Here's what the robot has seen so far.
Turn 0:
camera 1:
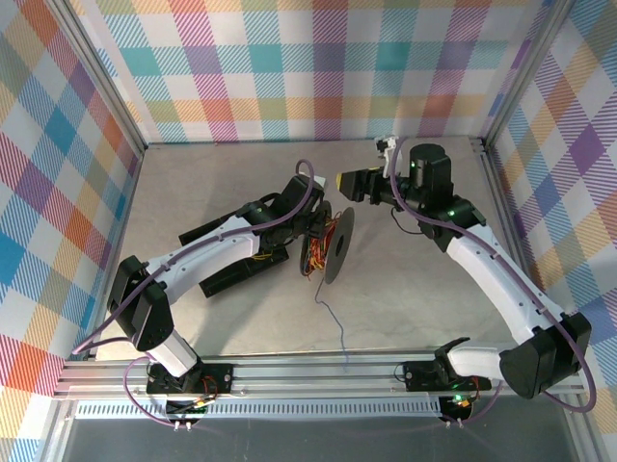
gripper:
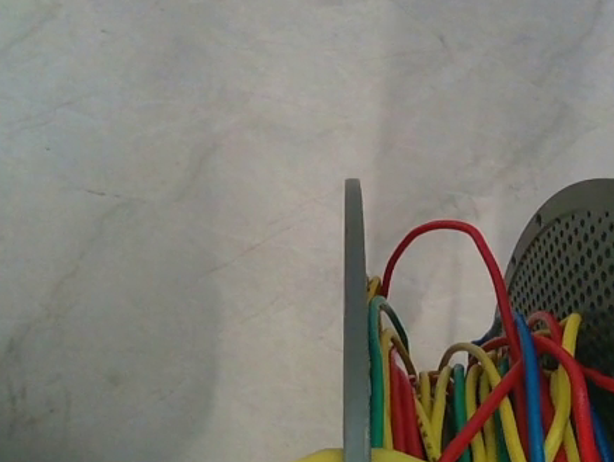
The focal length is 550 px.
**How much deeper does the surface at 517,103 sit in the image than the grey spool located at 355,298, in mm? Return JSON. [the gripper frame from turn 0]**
{"value_mm": 246}

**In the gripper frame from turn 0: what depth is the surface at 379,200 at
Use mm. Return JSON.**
{"value_mm": 310}

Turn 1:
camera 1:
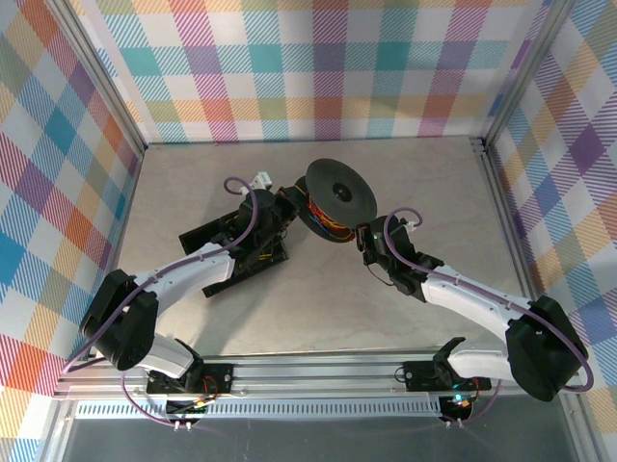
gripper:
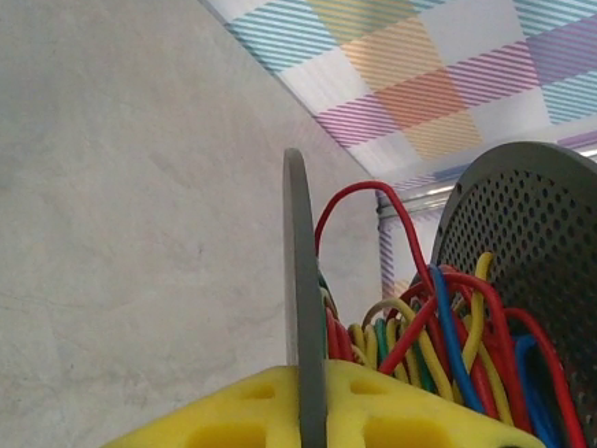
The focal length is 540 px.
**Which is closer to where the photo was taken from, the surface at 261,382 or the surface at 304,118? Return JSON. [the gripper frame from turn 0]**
{"value": "surface at 261,382"}

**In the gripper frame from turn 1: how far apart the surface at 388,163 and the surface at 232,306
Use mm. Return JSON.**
{"value_mm": 409}

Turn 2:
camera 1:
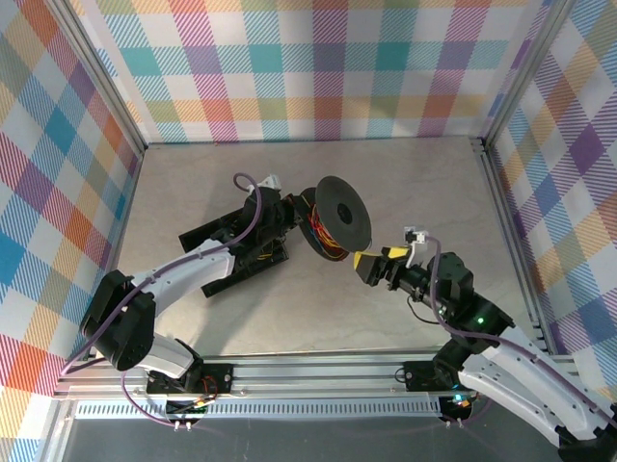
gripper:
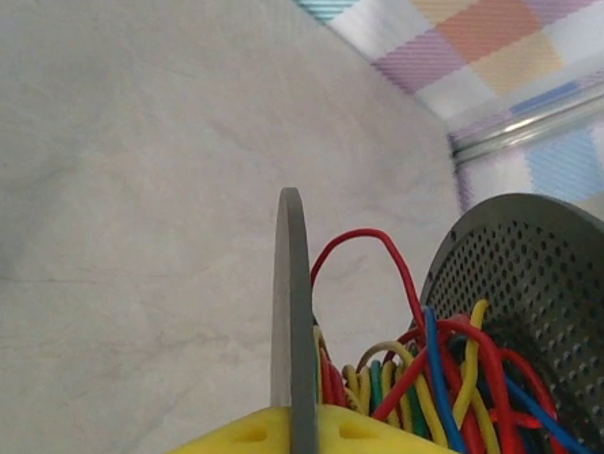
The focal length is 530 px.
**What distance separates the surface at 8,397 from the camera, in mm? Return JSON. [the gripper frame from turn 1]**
{"value_mm": 268}

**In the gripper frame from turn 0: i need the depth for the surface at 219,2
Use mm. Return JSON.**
{"value_mm": 354}

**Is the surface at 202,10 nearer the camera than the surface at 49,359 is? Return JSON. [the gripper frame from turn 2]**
{"value": false}

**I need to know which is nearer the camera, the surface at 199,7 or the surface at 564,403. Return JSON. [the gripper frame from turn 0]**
{"value": "surface at 564,403"}

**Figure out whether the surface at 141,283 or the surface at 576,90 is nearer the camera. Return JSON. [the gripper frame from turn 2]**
{"value": "surface at 141,283"}

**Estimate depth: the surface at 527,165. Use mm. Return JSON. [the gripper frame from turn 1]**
{"value_mm": 142}

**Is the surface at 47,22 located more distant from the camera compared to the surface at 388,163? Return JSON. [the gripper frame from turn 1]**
{"value": false}

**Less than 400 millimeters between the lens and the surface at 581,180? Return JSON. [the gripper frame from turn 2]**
{"value": false}

